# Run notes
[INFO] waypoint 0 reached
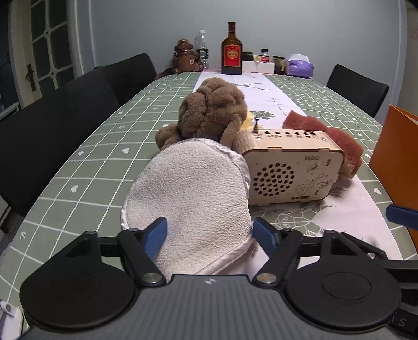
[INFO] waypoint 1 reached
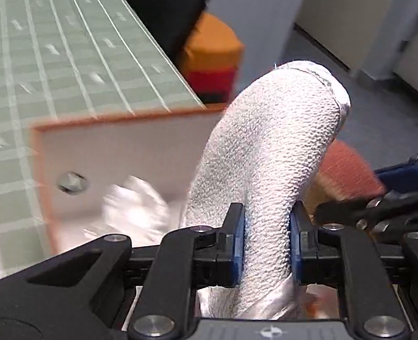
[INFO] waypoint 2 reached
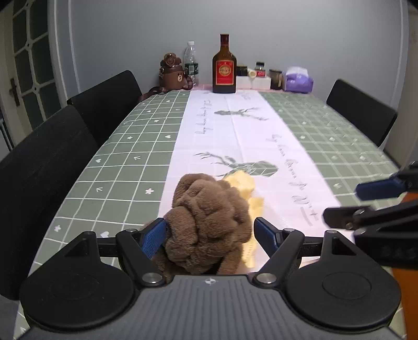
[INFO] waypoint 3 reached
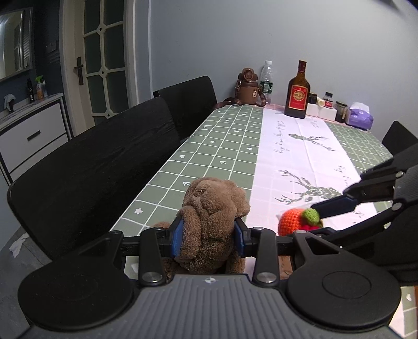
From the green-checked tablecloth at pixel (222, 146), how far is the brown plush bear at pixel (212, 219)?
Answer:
Looks like 38.2 centimeters.
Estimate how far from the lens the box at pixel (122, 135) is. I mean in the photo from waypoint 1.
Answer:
Looks like 31.1 centimeters.
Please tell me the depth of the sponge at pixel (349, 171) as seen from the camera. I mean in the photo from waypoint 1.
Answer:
20.8 centimeters from the camera.
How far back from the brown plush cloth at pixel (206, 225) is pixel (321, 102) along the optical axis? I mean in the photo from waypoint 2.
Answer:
Approximately 58.8 centimeters.
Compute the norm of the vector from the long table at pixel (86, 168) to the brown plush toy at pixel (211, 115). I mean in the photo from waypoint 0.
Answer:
Straight line: 21.7 centimeters.
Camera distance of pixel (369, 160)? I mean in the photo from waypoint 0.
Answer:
Estimated at 27.5 centimeters.
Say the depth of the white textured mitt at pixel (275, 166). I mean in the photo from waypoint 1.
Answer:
I'd estimate 14.1 centimeters.
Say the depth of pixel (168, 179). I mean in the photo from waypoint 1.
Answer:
Approximately 37.8 centimeters.
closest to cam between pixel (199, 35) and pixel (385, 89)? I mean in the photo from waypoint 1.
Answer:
Pixel (199, 35), by the look of it.
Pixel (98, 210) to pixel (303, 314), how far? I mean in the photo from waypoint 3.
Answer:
Close to 31.6 centimeters.
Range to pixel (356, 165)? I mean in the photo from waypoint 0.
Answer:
19.3 centimeters from the camera.
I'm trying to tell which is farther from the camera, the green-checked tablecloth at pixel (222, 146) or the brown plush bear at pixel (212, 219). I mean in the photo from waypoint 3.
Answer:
Looks like the green-checked tablecloth.
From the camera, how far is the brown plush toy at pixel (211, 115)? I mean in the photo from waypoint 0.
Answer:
About 20.0 centimeters.
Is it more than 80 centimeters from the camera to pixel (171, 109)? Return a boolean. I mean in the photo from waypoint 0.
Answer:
False
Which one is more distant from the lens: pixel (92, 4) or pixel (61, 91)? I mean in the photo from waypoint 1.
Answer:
Pixel (92, 4), I'd say.
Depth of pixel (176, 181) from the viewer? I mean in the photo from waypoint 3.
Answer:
Depth: 37.9 centimeters.
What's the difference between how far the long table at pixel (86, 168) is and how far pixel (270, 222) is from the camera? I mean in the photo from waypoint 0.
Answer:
I'd say 8.0 centimeters.
